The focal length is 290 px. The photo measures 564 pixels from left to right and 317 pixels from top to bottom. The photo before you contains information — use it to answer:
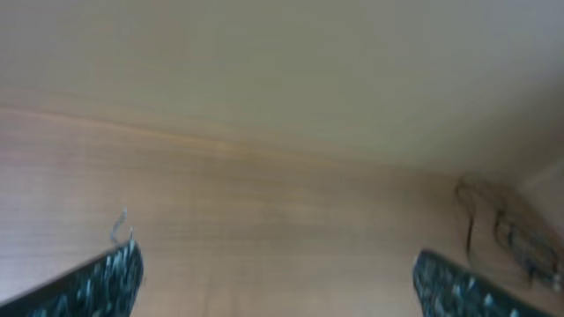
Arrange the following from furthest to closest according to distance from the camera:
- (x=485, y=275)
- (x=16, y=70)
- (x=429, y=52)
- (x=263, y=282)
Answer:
(x=485, y=275)
(x=429, y=52)
(x=16, y=70)
(x=263, y=282)

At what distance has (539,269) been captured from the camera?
2.061 feet

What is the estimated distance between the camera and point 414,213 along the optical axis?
0.604 m

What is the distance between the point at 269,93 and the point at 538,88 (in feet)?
1.871

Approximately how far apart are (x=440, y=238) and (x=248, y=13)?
1.813 ft

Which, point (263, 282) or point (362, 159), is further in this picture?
point (362, 159)

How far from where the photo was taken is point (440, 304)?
0.082 m

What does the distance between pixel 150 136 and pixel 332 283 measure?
0.380 meters

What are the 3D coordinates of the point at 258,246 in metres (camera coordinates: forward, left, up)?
(0.421, 0.036, -0.129)

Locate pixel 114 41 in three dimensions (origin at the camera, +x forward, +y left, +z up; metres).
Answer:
(0.405, 0.241, 0.168)

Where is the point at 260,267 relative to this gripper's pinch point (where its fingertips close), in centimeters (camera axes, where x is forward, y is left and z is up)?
(30.4, 3.0, -11.7)

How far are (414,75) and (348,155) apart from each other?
0.712 feet

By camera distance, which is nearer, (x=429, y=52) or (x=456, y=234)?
(x=429, y=52)

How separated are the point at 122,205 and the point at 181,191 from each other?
81mm

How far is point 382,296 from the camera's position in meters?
0.437

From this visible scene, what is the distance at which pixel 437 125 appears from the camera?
25.04 inches

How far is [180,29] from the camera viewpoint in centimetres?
40.6

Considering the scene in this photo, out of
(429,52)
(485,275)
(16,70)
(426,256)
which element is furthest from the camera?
(485,275)

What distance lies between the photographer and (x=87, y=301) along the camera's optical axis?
69 mm

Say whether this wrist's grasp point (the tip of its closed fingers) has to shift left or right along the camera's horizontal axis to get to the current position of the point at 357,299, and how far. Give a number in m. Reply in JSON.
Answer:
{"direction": "right", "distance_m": 0.111}

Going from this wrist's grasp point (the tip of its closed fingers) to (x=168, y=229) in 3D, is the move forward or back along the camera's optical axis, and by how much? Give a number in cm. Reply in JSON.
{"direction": "forward", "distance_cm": 29.4}

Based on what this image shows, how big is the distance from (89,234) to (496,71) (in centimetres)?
73.2

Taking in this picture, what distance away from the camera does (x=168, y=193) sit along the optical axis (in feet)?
1.399

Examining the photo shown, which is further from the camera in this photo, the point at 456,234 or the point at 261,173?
the point at 456,234

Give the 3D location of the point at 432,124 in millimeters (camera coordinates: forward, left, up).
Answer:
(631, -332, 77)

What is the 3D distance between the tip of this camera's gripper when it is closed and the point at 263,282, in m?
0.321

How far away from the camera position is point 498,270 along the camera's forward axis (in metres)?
0.576
